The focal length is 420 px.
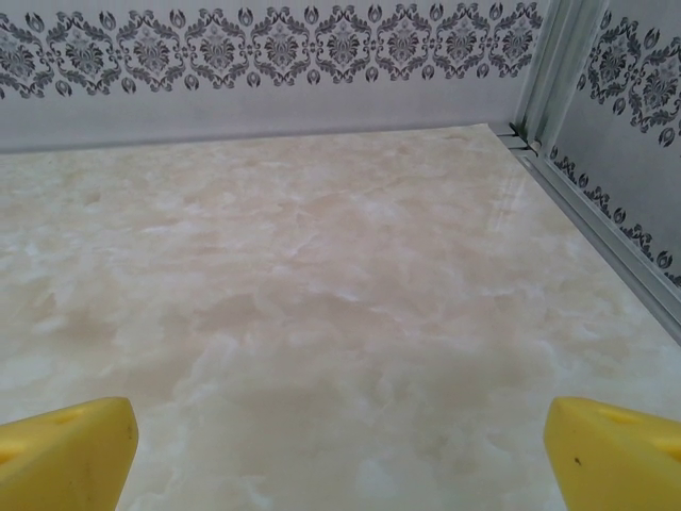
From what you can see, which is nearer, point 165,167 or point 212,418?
point 212,418

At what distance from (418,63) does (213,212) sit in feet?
0.91

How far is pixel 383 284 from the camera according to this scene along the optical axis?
283 millimetres

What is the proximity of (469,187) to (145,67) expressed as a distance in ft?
1.10

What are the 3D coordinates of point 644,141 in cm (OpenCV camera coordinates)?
(24.7, -9.7, 33.7)

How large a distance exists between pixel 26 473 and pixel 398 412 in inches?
7.02

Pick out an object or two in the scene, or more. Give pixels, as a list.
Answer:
- metal rail (607, 224)

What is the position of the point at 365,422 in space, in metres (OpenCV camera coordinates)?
(0.012, 0.082, 0.212)

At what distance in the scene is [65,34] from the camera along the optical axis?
1.251 ft

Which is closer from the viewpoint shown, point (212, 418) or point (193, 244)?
point (212, 418)

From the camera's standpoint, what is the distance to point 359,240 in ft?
1.04

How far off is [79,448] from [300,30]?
42.6 cm

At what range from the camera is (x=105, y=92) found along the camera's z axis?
417mm

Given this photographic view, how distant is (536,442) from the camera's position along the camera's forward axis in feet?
0.68

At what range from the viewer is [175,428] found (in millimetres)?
205

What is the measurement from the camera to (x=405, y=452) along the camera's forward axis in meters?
0.20

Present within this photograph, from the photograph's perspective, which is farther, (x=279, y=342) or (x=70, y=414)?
(x=279, y=342)

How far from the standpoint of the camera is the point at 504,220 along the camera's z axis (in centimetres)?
33.9
